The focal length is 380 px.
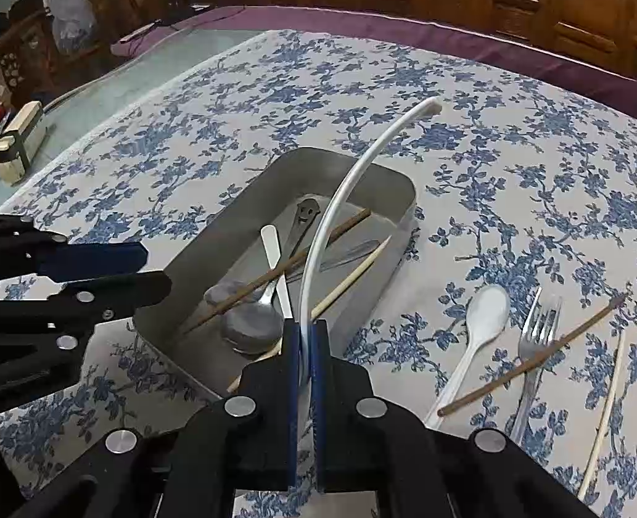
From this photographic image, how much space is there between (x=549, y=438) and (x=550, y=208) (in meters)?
0.221

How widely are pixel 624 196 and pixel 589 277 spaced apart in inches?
5.95

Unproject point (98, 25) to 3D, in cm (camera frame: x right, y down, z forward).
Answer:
(-103.1, -109.0, 131.8)

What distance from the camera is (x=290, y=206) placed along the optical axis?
1.137ft

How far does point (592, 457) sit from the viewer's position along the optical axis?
0.582ft

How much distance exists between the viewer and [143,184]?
0.401 meters

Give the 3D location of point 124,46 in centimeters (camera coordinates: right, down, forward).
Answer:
(-78.9, -85.9, 122.4)

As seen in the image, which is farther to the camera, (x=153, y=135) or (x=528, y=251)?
(x=153, y=135)

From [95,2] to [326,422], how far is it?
6.689ft

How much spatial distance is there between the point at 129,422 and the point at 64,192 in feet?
1.066

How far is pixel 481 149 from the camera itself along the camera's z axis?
1.265ft

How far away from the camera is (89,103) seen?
61.2cm

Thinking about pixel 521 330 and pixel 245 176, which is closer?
pixel 521 330

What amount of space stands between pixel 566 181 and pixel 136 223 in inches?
18.06

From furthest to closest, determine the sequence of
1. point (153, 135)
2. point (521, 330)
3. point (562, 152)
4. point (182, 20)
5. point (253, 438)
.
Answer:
point (182, 20) → point (153, 135) → point (562, 152) → point (521, 330) → point (253, 438)

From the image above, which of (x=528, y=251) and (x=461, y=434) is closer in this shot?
(x=461, y=434)

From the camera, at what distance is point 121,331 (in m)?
0.277

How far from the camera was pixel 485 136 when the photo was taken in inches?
15.82

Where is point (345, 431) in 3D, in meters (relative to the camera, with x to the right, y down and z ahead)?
(0.006, 0.038, 0.078)

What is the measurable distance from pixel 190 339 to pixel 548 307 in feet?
0.901

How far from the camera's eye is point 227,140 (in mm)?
438

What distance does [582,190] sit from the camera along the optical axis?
33.2cm

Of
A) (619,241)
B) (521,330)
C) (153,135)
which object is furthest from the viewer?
(153,135)
